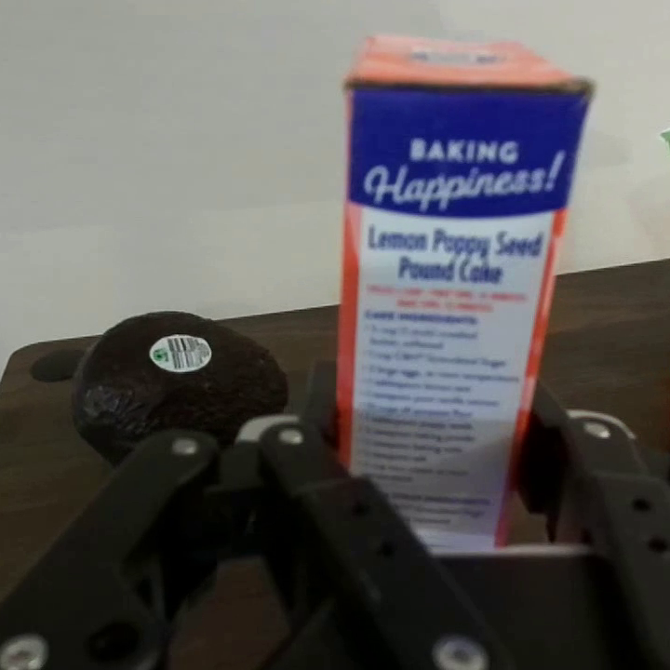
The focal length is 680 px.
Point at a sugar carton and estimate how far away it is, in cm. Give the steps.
Location: (452, 298)
Opposite edges: (342, 271), (548, 310)
Size in the image = √((548 - 342)² + (310 - 271)²) = 210 px
Real size ≈ 3.7 cm
Depth = focal length × real size / size in the image = 680 × 3.7 / 210 = 12.0 cm
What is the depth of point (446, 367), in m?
0.129
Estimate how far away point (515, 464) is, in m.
0.138
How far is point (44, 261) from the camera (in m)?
0.500
